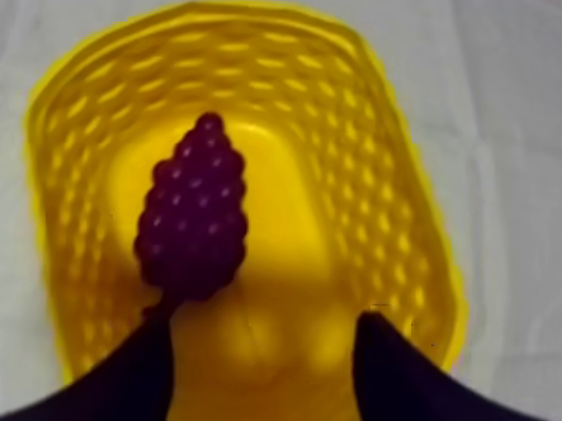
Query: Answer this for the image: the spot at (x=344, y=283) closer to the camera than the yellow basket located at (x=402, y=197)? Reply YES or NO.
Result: NO
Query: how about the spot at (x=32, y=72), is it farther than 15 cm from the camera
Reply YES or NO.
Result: YES
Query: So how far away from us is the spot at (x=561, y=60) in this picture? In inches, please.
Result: The spot at (x=561, y=60) lies at roughly 16.3 in from the camera.
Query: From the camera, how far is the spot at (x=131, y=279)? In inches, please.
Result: The spot at (x=131, y=279) lies at roughly 10.9 in from the camera.
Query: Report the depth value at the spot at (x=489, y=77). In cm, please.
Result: In camera coordinates, the spot at (x=489, y=77) has a depth of 38.7 cm.
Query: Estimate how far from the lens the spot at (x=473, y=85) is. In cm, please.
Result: Along the camera's viewing axis, the spot at (x=473, y=85) is 38.1 cm out.
